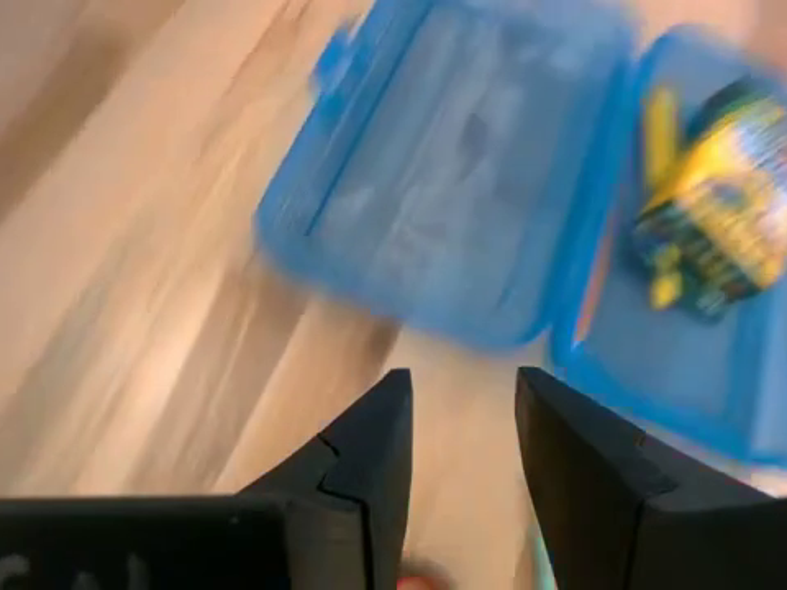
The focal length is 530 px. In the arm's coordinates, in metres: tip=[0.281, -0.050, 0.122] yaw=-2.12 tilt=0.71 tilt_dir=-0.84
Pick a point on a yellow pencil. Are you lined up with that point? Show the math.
Yellow pencil: at (656, 122)
Spot straight below the gripper: (366, 439)
Gap right in the image ≈ 0.162 m
Gap up in the image ≈ 0.179 m
Image right, in the arm's axes = (cos(yaw), sin(yaw)) = (cos(-2.12), sin(-2.12)) = (-0.522, -0.853)
Image up, in the arm's axes = (-sin(yaw), cos(yaw)) = (0.853, -0.522)
Move = gap right · image right + gap up · image up = 0.162 · (-0.522, -0.853) + 0.179 · (0.853, -0.522) = (0.068, -0.232) m
New position = tip + move = (0.281, -0.050) + (0.068, -0.232) = (0.349, -0.282) m
Length of the move = √(0.068² + (-0.232)²) = 0.242 m
Lined up (within 0.02 m)? 0.242 ≥ 0.02, so no
